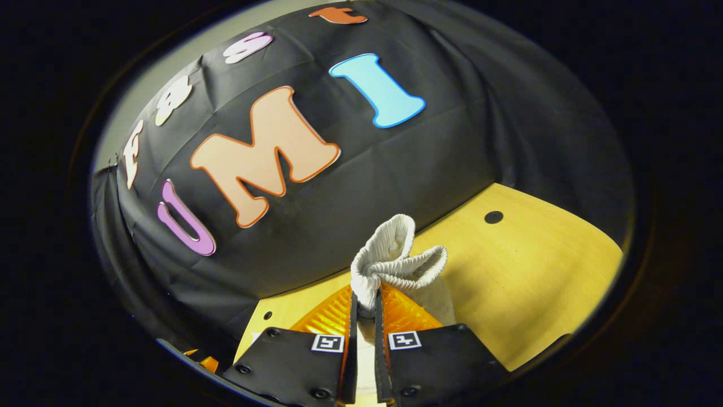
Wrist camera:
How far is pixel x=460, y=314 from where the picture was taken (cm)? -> 25.4 cm.
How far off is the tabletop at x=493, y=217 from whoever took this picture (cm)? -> The camera is 43.8 cm from the tabletop at x=493, y=217.
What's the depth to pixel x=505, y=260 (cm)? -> 29.5 cm, roughly.
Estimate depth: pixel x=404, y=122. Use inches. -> It's about 17.2 in away.
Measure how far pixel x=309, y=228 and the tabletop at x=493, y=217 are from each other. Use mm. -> Looks like 546 mm.
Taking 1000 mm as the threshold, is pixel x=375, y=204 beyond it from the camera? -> no
